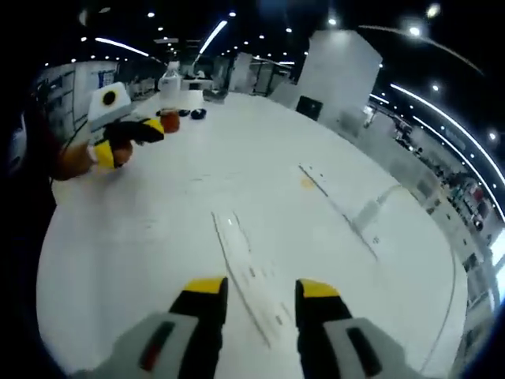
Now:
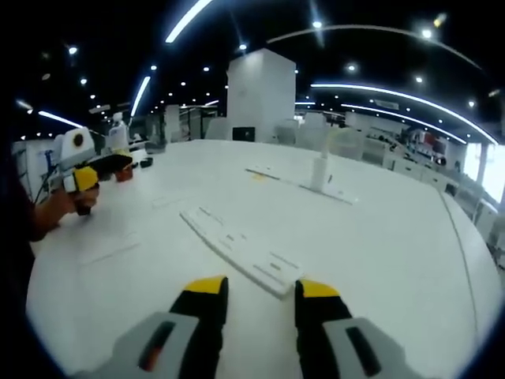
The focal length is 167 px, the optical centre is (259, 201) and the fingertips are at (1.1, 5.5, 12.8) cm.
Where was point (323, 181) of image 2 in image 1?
[367, 223]
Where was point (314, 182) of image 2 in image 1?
[358, 220]
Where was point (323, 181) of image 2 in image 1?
[367, 223]
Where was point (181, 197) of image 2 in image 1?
[221, 182]
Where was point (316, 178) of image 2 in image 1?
[362, 217]
